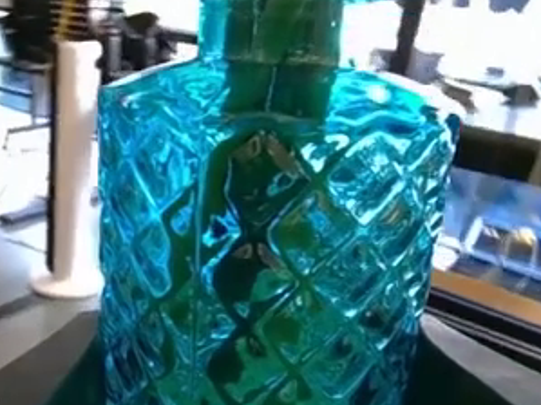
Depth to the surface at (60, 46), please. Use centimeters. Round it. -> 214 cm
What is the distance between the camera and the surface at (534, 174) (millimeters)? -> 843 mm
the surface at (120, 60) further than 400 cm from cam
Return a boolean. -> false
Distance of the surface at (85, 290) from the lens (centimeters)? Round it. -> 224 cm
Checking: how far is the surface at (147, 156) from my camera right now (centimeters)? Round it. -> 8 cm
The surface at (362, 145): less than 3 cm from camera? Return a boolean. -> false
